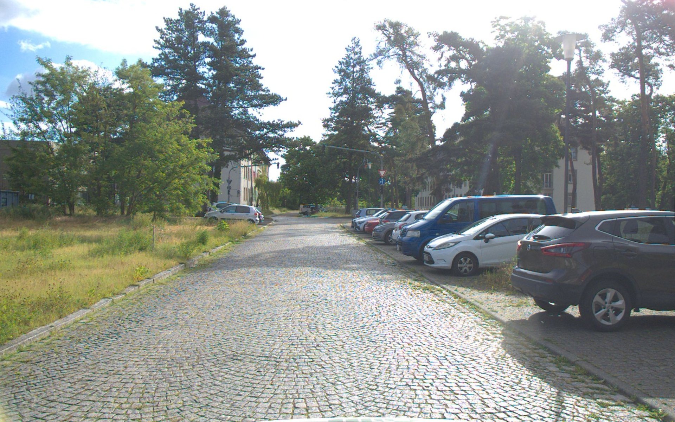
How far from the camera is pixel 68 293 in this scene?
8512 mm

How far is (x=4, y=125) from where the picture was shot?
34.7 m

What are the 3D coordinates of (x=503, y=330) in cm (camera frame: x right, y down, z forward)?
(223, 163, 789)

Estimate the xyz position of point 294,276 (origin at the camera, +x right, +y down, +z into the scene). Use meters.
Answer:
(-1.08, 1.46, 12.52)

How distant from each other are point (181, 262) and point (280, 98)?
48.2m

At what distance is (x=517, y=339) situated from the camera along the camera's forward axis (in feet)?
24.0

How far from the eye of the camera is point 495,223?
14334 mm

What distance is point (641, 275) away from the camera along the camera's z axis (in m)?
7.66

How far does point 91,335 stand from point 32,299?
1.42m

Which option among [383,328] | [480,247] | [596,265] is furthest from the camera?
[480,247]

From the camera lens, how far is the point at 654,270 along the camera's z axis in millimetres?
7710

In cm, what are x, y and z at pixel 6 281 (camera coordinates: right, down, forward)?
(-618, 130, 1043)

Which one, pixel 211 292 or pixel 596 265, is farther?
pixel 211 292

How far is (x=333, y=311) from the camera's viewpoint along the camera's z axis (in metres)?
8.34

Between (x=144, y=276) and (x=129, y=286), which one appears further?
(x=144, y=276)

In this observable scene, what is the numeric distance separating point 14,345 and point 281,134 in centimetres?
5370

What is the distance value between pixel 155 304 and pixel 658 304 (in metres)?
7.52

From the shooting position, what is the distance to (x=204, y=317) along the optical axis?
7896 mm

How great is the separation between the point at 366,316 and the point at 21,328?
14.0 ft

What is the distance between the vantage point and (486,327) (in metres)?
8.04

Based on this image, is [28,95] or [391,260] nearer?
[391,260]

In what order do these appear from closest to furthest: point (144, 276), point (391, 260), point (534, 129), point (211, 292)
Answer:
point (211, 292)
point (144, 276)
point (391, 260)
point (534, 129)

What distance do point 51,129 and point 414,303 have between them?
37.1 meters
